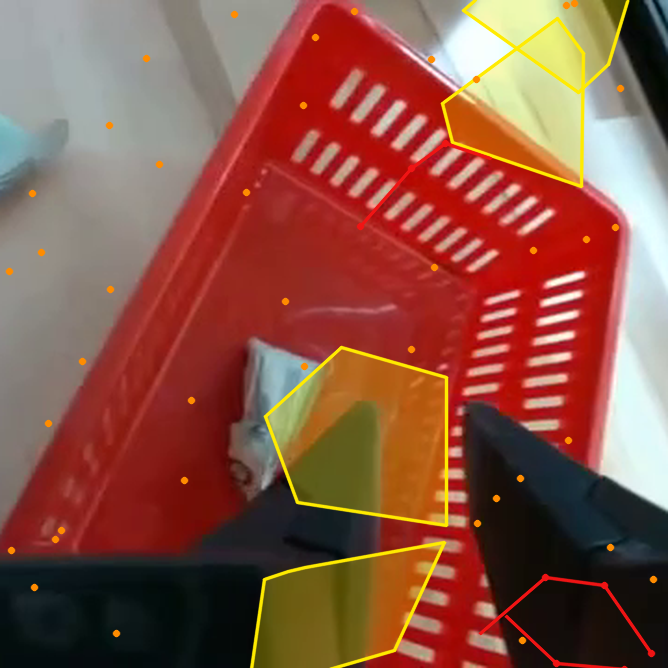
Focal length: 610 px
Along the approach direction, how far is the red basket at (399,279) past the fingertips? Close to 10.0 cm.
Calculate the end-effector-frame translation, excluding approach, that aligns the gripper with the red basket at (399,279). You'd go 0.3 cm to the left and 0.0 cm up.
